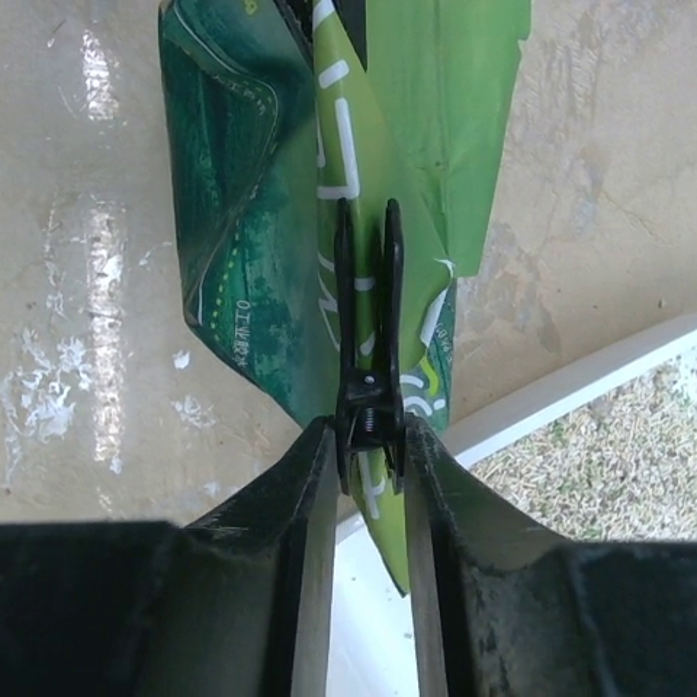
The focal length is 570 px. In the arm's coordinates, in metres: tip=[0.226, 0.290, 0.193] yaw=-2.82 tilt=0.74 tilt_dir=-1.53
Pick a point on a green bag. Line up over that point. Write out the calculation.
Green bag: at (408, 129)
Where the gripper would land: (370, 425)
Offset right in the picture ≈ 0.022 m
Offset up in the picture ≈ 0.083 m
Picture right, in the arm's axes = (cos(yaw), sin(yaw)) = (cos(-2.82), sin(-2.82)) = (-0.949, -0.316)
Picture up, in the arm's axes = (-sin(yaw), cos(yaw)) = (0.316, -0.949)
Move = offset right × picture right + offset up × picture up = 0.022 × (-0.949, -0.316) + 0.083 × (0.316, -0.949) = (0.005, -0.086) m
New position = tip + move = (0.226, 0.290) + (0.005, -0.086) = (0.231, 0.204) m
Length of the move = √(0.005² + (-0.086)²) = 0.086 m
Lined up to begin with (within 0.02 m)? 0.086 ≥ 0.02, so no
